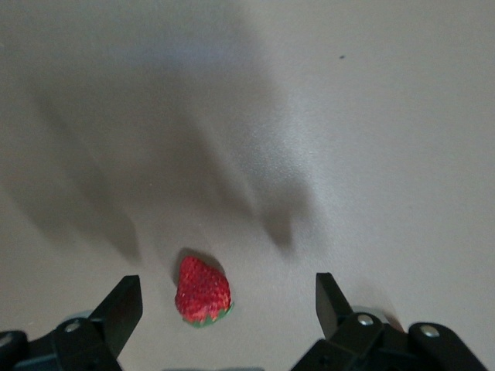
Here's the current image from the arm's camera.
Edge to edge, the red strawberry spans 2.9 cm.
